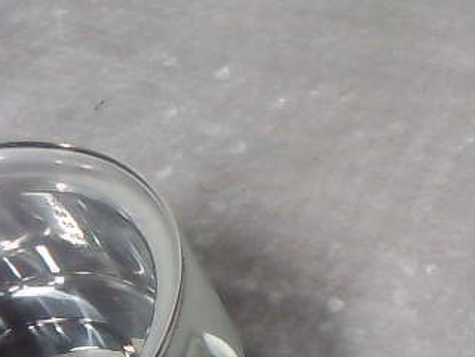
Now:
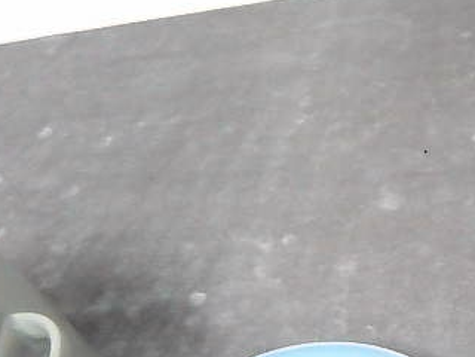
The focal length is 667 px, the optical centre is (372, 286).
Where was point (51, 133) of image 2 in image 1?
[228, 75]
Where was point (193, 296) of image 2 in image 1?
[332, 301]
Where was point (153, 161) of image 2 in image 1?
[319, 139]
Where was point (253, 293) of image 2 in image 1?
[387, 317]
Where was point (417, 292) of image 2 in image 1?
out of view
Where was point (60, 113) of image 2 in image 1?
[239, 55]
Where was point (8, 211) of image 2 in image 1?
[176, 150]
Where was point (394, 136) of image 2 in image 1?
out of view
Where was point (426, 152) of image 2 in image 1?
out of view
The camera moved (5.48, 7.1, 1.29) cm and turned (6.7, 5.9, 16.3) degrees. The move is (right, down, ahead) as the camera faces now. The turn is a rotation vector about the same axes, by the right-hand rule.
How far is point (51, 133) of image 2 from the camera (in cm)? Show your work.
Same point in image 1: (228, 75)
Lens distortion: small
Corrected for the turn = (228, 75) rotated by (-6.7, -5.9, -16.3) degrees = (116, 210)
Disparity in y = 210 - 133 = 77 px
Pixels from centre = 210 - 286 = -76 px
Depth = (focal length × move down - pixels from centre × move ahead) / disparity = (667 × 7.1 - (-76) × 1.29) / 77 = (4735.7 - (-98.04)) / 77 = 4833.74 / 77 = 62.8 cm
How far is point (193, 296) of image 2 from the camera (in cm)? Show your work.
Same point in image 1: (332, 301)
Lens distortion: small
Corrected for the turn = (332, 301) rotated by (-6.7, -5.9, -16.3) degrees = (280, 400)
Disparity in y = 400 - 296 = 104 px
Pixels from centre = 400 - 286 = 114 px
Depth = (focal length × move down - pixels from centre × move ahead) / disparity = (667 × 7.1 - 114 × 1.29) / 104 = (4735.7 - 147.06) / 104 = 4588.64 / 104 = 44.1 cm
